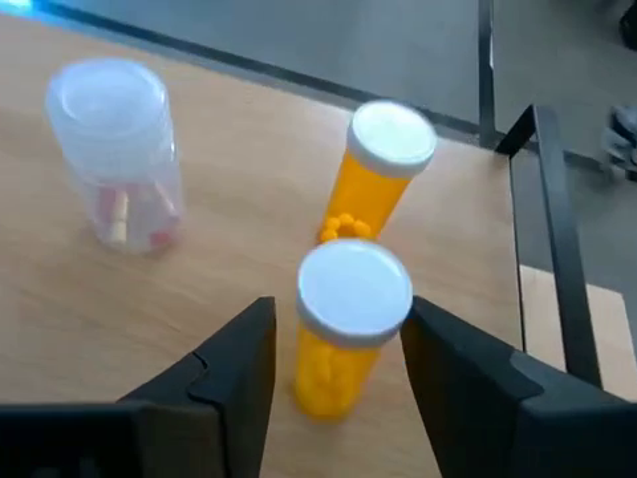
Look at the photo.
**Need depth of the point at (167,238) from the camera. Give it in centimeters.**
15.7 centimeters

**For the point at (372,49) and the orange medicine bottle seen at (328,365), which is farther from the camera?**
the point at (372,49)

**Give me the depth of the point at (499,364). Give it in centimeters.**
7.0 centimeters

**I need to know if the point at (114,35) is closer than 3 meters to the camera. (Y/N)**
Y

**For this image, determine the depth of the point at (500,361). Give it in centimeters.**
7.1 centimeters

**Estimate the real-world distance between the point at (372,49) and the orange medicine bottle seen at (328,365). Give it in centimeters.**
212.8 centimeters

